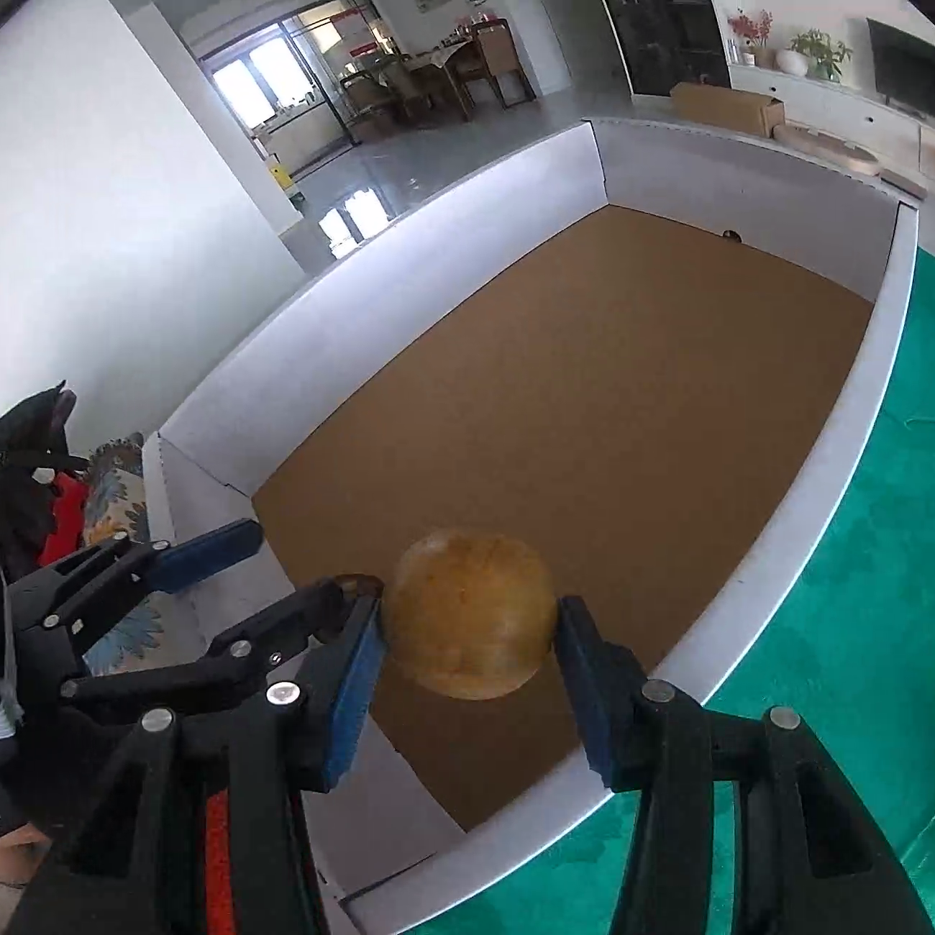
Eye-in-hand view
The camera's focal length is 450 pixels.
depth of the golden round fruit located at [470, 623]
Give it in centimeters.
~9.5 centimeters

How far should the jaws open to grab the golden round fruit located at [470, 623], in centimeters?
~4.2 centimeters

